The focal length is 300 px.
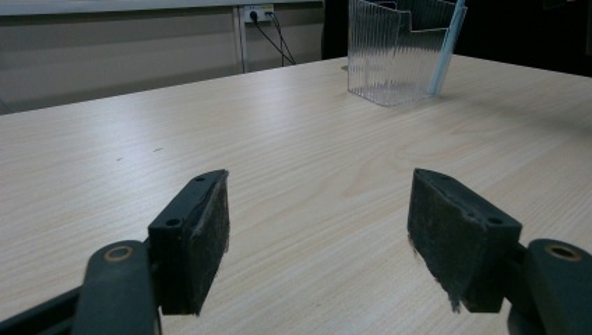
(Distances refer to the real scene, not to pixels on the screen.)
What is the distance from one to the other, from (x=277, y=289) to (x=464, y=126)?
271 mm

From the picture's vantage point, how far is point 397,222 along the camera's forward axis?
191mm

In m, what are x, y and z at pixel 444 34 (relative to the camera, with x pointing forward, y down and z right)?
(0.343, -0.152, 0.169)

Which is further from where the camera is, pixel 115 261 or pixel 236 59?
pixel 236 59

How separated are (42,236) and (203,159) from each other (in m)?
0.117

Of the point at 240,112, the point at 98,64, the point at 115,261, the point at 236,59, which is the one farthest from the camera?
the point at 236,59

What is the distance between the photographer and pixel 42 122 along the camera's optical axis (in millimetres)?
333

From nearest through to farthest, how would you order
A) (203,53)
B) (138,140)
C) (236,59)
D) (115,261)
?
(115,261), (138,140), (203,53), (236,59)

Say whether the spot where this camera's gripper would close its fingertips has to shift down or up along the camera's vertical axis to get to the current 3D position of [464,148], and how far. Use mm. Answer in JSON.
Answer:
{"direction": "up", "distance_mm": 25}

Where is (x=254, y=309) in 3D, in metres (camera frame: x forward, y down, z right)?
(0.141, 0.066, -0.019)

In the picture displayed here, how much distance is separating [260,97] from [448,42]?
237 mm

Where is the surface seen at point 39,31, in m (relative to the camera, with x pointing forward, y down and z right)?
(1.138, -0.516, -0.969)

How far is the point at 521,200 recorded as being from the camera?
210 mm

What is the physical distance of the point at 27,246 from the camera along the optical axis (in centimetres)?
17.5

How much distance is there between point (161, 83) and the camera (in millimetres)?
1445

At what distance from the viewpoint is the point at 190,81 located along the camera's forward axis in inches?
59.67

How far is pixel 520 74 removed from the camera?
48.5 centimetres

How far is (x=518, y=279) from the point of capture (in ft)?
0.209

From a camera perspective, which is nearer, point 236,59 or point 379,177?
point 379,177

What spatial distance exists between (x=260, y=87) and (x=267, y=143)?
0.582ft

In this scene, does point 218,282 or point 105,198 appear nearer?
point 218,282

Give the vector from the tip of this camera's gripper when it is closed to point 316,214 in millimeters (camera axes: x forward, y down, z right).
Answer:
(85, 23, 4)

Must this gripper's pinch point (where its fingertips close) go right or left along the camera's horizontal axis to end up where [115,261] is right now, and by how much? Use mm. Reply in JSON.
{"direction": "left", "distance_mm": 47}

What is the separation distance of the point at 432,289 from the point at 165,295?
0.129 meters

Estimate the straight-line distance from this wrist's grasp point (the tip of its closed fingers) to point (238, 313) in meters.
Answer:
0.074

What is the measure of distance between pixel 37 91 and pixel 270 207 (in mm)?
1485

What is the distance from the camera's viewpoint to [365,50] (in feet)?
1.177
